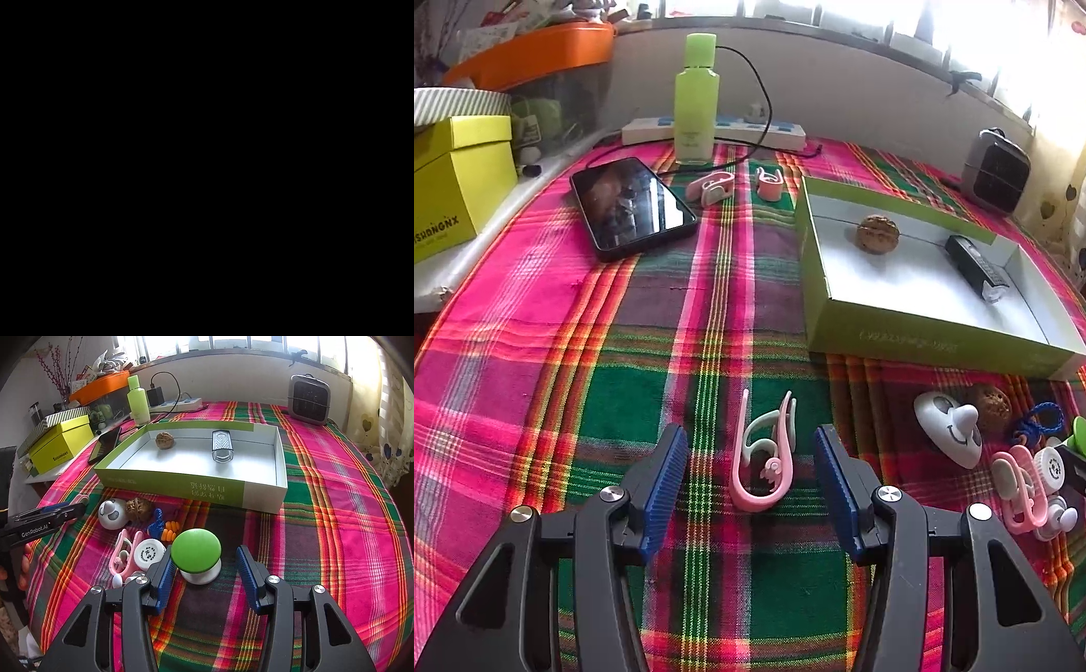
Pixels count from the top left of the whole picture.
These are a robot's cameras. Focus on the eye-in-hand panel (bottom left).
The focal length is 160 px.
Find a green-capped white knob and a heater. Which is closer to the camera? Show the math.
Green-capped white knob: at (196, 556), depth ≈ 9.8 cm
Heater: at (309, 399), depth ≈ 26.2 cm
Comparison: 9.8 < 26.2
Answer: green-capped white knob
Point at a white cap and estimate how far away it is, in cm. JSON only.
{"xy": [150, 553], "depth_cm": 11.4}
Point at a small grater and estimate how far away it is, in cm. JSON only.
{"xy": [222, 447], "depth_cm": 18.9}
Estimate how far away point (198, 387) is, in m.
0.49
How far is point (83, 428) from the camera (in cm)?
36.7
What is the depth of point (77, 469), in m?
0.28
